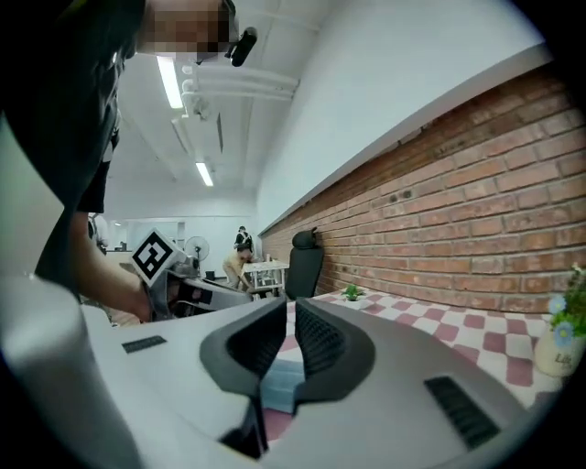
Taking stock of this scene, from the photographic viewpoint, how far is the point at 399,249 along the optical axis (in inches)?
20.80

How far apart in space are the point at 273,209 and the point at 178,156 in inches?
117.35

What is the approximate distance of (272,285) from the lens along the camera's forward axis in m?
1.699

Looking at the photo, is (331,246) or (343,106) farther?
(331,246)

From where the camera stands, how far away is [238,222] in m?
4.321

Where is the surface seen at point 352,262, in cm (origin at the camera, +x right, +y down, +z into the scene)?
(35.8, 19.6, 81.4)

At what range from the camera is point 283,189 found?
66.07 inches

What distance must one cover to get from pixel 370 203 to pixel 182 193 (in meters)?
5.250

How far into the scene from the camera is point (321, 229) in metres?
1.148

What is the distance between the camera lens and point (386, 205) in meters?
0.588

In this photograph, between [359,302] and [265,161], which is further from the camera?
[265,161]

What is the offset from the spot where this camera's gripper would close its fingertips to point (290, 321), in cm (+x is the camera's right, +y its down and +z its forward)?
(-0.7, 26.8, 33.5)

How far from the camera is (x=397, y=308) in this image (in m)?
0.412

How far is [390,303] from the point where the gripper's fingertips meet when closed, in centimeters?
59.1

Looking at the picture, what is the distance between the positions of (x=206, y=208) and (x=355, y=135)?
15.406 feet

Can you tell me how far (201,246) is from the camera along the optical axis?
12.509 feet

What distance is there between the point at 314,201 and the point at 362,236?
2.052ft

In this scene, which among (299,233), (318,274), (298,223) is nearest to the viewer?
(318,274)

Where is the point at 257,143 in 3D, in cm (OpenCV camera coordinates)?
(-75.8, -180.9, 252.0)

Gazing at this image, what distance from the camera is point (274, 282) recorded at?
1767 millimetres

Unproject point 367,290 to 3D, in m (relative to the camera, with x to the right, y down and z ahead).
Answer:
(0.388, 0.317, 0.651)

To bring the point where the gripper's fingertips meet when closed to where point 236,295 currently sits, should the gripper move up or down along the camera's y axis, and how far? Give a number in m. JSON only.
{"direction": "down", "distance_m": 0.037}

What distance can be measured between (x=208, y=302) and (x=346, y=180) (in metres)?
0.931

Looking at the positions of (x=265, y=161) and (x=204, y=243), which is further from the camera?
(x=204, y=243)

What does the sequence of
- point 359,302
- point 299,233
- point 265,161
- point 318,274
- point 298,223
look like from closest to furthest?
1. point 359,302
2. point 318,274
3. point 299,233
4. point 298,223
5. point 265,161

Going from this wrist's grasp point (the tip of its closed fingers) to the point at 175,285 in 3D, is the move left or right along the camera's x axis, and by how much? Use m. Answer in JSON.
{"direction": "left", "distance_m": 0.157}

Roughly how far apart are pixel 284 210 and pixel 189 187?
4202 millimetres
